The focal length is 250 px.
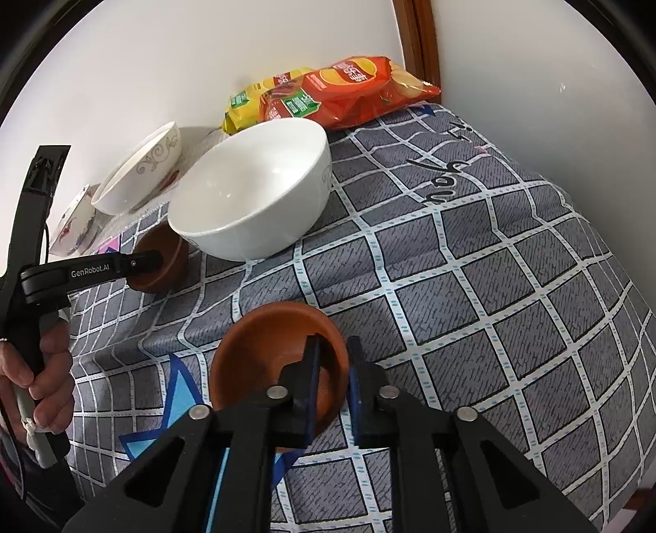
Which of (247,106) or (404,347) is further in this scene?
(247,106)

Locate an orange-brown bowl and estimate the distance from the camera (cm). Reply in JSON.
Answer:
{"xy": [263, 353], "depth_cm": 12.1}

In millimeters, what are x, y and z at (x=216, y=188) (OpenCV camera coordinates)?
(-96, -75, 184)

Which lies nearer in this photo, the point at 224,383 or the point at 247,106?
the point at 224,383

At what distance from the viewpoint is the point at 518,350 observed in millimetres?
103

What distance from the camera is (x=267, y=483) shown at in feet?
0.144

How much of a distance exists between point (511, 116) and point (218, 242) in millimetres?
413

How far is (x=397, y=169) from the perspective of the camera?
0.625 feet

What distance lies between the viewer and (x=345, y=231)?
0.511 feet

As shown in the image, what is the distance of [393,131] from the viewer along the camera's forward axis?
0.232 meters

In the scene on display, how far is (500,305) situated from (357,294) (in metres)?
0.084

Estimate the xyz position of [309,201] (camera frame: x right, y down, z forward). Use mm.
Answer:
(-13, -44, 138)

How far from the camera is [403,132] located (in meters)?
0.229

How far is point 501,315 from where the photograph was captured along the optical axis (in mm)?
115

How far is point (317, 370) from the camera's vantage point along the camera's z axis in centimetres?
9.3

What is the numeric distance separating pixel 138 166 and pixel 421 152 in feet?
1.137

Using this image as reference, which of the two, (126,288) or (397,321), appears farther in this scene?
(126,288)

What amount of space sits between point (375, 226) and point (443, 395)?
9.8cm
